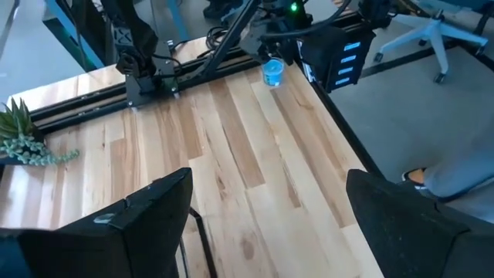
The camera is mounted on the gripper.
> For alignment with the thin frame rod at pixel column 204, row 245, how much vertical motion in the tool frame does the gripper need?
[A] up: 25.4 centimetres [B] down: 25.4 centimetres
B
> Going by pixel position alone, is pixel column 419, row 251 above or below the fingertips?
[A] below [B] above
A
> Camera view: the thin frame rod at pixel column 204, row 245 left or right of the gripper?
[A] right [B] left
B
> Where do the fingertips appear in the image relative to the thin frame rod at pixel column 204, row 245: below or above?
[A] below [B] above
B
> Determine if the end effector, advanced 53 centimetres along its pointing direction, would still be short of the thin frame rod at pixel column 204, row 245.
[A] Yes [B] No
B
